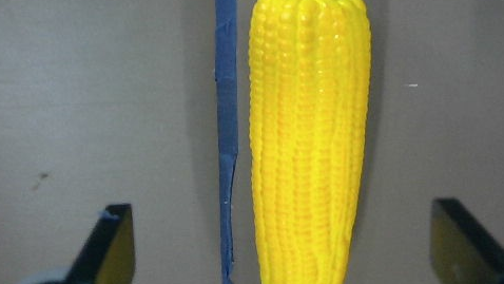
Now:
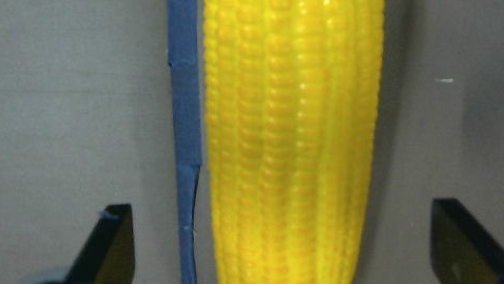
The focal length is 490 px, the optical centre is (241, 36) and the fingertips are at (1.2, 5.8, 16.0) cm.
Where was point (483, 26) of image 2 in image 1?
[437, 47]
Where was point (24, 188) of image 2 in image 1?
[101, 178]
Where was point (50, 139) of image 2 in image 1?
[122, 139]
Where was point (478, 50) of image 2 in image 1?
[434, 63]
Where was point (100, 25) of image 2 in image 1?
[166, 53]
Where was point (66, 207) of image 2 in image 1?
[133, 192]
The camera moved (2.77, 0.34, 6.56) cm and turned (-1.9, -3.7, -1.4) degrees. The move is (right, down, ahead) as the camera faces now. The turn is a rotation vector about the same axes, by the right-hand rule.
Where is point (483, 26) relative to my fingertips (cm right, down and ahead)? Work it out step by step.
Same point in image 1: (437, 47)
Lens distortion: small
Without the rotation = (437, 47) rotated by (1.9, 3.7, 1.4) degrees = (475, 36)
Parallax in y = 36 - 26 = 10 px
Pixels from centre = 36 - 36 = 0 px
Depth = (focal length * move down - pixels from centre * move ahead) / parallax = (490 * 0.34 - 0 * 6.56) / 10 = (166.6 - 0) / 10 = 166.6 / 10 = 16.7 cm
Right of the camera = (x - centre x) * depth / focal length = (483 - 241) * 16.7 / 490 = 8.2 cm
Down from the camera = (y - centre y) * depth / focal length = (26 - 36) * 16.7 / 490 = -0.3 cm
Offset = (right, down, depth) - fingertips = (8.2, -0.3, 16.7) - (1.2, 5.8, 16.0) = (7.0, -6.1, 0.7) cm
If I closed now, would that point be between the fingertips? no
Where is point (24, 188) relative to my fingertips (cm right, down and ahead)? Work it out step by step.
Same point in image 1: (101, 178)
Lens distortion: small
Without the rotation = (101, 178) rotated by (1.9, 3.7, 1.4) degrees = (133, 155)
Parallax in x = 133 - 24 = 109 px
Pixels from centre = 133 - 241 = -108 px
Depth = (focal length * move right - pixels from centre * move ahead) / parallax = (490 * 2.77 - (-108) * 6.56) / 109 = (1357.3 - (-708.48)) / 109 = 2065.78 / 109 = 19.0 cm
Right of the camera = (x - centre x) * depth / focal length = (24 - 241) * 19.0 / 490 = -8.4 cm
Down from the camera = (y - centre y) * depth / focal length = (188 - 36) * 19.0 / 490 = 5.9 cm
Offset = (right, down, depth) - fingertips = (-8.4, 5.9, 19.0) - (1.2, 5.8, 16.0) = (-9.6, 0.1, 3.0) cm
If I closed now, would that point be between the fingertips? no
